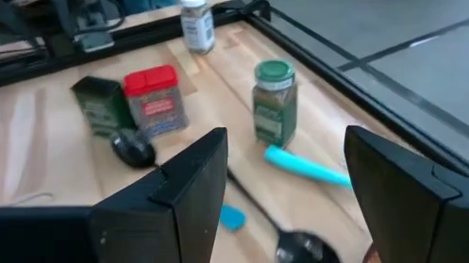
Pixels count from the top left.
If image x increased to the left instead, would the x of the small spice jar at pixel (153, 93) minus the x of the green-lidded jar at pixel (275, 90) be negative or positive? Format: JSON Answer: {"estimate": "positive"}
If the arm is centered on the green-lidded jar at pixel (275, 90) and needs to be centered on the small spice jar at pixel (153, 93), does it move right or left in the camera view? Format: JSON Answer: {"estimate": "left"}
